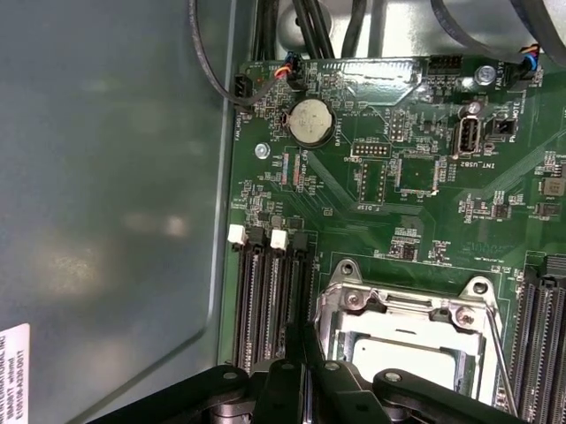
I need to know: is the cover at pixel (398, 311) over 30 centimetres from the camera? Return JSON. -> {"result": false}
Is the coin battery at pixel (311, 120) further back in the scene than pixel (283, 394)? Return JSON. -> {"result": true}
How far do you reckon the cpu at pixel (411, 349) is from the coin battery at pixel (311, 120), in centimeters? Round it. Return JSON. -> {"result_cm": 11}
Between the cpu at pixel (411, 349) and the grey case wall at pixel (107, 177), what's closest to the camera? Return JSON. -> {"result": "grey case wall"}
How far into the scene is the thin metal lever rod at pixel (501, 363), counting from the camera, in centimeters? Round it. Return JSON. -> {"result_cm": 14}
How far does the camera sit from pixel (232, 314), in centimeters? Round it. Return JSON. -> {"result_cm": 18}
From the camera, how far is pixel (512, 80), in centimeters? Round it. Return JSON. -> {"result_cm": 14}
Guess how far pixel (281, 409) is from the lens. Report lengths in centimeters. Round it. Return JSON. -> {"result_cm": 8}
